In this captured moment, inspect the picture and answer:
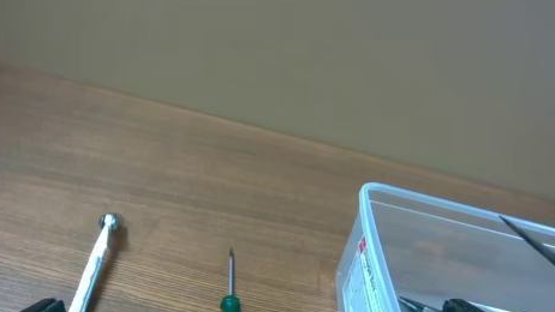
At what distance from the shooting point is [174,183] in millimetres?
427

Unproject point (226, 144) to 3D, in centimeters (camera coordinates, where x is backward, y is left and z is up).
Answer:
(-53.9, 7.1, 1.5)

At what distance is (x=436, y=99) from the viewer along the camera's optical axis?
1.941ft

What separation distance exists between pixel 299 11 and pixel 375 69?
13.5 centimetres

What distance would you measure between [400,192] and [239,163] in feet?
0.748

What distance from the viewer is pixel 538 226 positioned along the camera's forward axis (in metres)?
0.349

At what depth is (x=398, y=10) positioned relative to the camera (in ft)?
1.769

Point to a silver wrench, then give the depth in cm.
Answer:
[93, 281], 27.7 cm

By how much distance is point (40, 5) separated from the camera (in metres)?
0.543

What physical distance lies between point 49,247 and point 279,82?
387 millimetres

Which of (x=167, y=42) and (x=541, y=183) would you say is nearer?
(x=167, y=42)

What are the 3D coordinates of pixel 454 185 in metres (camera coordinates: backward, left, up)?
(-0.619, -0.275, -0.047)

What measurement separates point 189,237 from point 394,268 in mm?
193

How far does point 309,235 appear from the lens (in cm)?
40.8

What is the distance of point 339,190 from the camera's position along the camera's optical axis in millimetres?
510

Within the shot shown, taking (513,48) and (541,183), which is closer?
(513,48)

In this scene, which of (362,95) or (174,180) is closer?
(174,180)

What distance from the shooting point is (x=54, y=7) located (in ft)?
1.787
